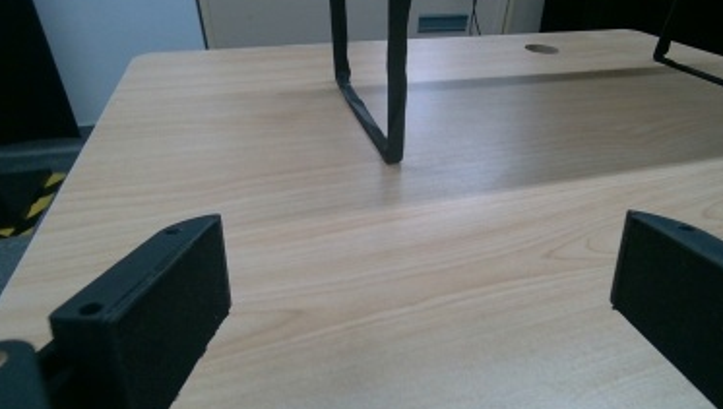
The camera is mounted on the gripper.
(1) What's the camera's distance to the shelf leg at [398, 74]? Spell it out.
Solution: twenty-six centimetres
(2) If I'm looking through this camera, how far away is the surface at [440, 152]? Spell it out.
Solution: thirty-two centimetres
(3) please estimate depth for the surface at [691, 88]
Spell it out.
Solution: forty-six centimetres
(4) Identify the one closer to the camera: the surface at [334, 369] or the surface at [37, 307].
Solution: the surface at [334, 369]
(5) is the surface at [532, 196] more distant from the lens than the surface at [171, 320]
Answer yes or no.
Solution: yes
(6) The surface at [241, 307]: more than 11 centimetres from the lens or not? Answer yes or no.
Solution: yes
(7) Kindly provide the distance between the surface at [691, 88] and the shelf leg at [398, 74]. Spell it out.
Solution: forty-one centimetres
